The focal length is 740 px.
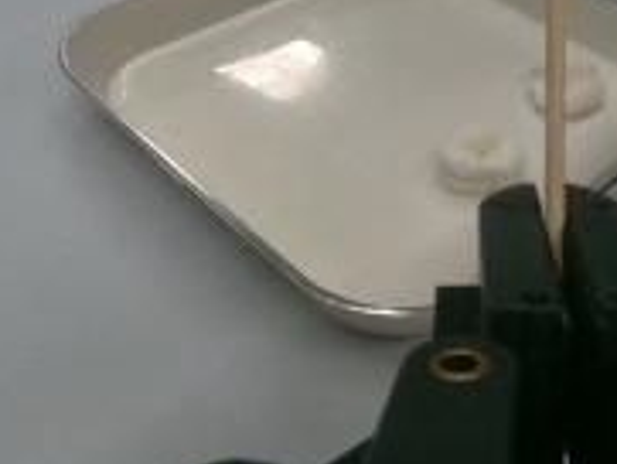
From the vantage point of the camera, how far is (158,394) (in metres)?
0.165

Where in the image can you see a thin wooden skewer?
(557, 1)

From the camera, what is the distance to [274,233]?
0.192m

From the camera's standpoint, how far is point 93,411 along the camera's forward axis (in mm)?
164

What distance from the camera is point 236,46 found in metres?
0.247

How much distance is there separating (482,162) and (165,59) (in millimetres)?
109

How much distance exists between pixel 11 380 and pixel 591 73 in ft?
0.570

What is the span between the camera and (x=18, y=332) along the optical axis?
179mm

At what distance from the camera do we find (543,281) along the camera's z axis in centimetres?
7.8

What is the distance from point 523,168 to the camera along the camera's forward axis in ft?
0.648

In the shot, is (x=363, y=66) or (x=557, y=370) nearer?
(x=557, y=370)

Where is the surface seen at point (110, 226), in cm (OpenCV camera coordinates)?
(-4.7, -0.2, 19.9)

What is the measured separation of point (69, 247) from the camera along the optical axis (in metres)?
0.195

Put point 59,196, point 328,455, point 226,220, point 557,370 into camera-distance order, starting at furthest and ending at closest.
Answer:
point 59,196, point 226,220, point 328,455, point 557,370

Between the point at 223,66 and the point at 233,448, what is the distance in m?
0.128

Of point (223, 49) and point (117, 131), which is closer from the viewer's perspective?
point (117, 131)

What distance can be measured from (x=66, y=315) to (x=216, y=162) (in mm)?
56

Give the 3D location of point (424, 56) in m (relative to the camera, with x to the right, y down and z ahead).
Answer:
(0.038, -0.058, 0.240)
